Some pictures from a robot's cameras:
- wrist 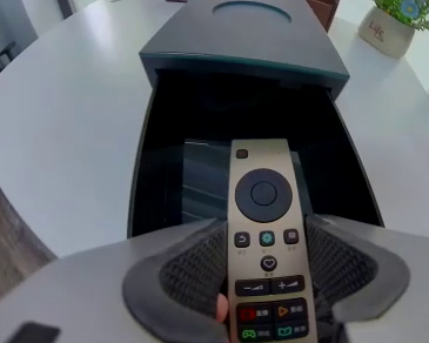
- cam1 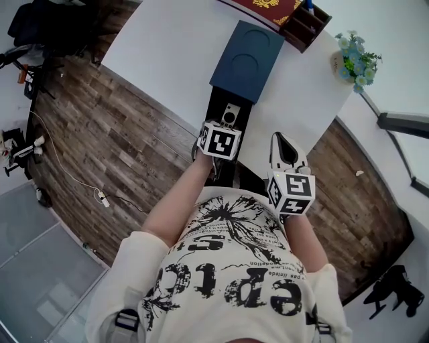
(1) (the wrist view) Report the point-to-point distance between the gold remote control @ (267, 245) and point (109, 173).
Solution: 125 mm
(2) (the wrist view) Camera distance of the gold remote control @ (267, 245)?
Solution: 93 mm
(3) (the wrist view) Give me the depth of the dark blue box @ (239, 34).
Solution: 102 mm
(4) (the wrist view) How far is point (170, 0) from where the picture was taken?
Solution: 302 mm
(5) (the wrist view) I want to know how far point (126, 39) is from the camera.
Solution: 229 mm
